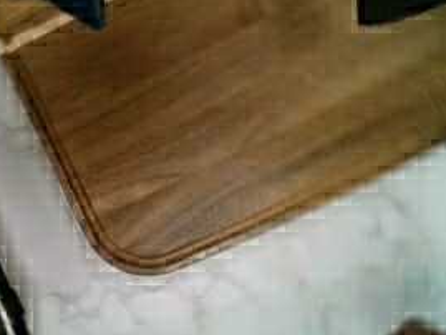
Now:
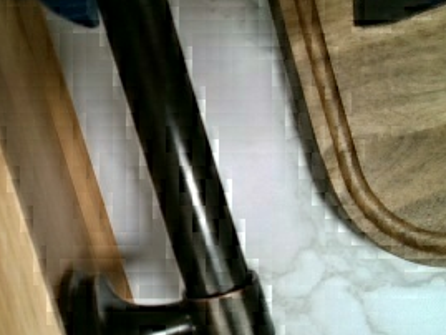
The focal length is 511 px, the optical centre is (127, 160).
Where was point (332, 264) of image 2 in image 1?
[107, 286]
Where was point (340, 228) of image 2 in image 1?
[107, 263]
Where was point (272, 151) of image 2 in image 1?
[63, 226]
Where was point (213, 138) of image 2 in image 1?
[30, 225]
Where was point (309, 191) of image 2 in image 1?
[87, 246]
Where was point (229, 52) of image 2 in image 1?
[31, 176]
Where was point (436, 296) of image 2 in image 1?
[168, 294]
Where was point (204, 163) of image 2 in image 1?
out of view
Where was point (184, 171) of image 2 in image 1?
out of view
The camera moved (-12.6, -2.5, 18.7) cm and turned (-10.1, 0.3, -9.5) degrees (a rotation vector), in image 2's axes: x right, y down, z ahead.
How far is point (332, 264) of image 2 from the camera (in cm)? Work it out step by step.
Same point in image 1: (107, 286)
Lens distortion: small
Without the rotation = (107, 286) rotated by (10.1, -0.3, 9.5) degrees = (92, 189)
Disparity in x = 92 - 332 = -240 px
Pixels from centre = 92 - 127 = -35 px
Depth = (focal length * move right - pixels from centre * move ahead) / disparity = (511 * (-12.6) - (-35) * 18.7) / (-240) = (-6438.6 - (-654.5)) / (-240) = -5784.1 / (-240) = 24.1 cm
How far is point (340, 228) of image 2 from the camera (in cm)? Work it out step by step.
Same point in image 1: (107, 263)
Lens distortion: small
Without the rotation = (107, 263) rotated by (10.1, -0.3, 9.5) degrees = (96, 167)
Disparity in x = 96 - 340 = -244 px
Pixels from centre = 96 - 127 = -31 px
Depth = (focal length * move right - pixels from centre * move ahead) / disparity = (511 * (-12.6) - (-31) * 18.7) / (-244) = (-6438.6 - (-579.7)) / (-244) = -5858.9 / (-244) = 24.0 cm
